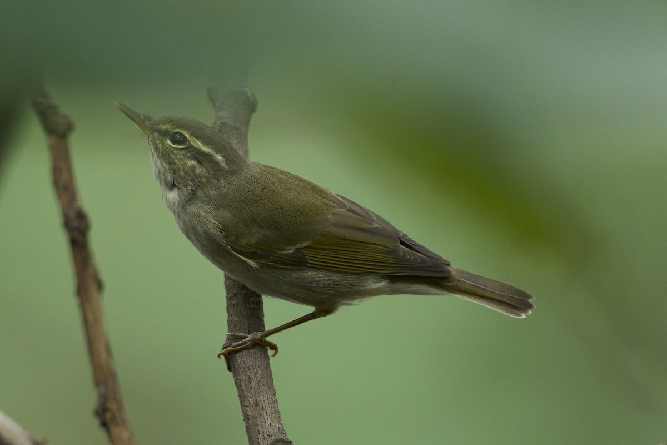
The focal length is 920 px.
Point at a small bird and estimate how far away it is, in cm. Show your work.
Pixel: (296, 233)
Endpoints: (116, 103), (523, 317)
Apparent span = √((523 - 116)² + (317 - 103)²) = 460 px
Real span ≈ 12.0 cm
Distance = focal length × real span / apparent span = 920 × 12.0 / 460 = 24.0 cm
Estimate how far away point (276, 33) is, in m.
0.108
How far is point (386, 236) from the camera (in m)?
0.248
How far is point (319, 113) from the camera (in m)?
0.115
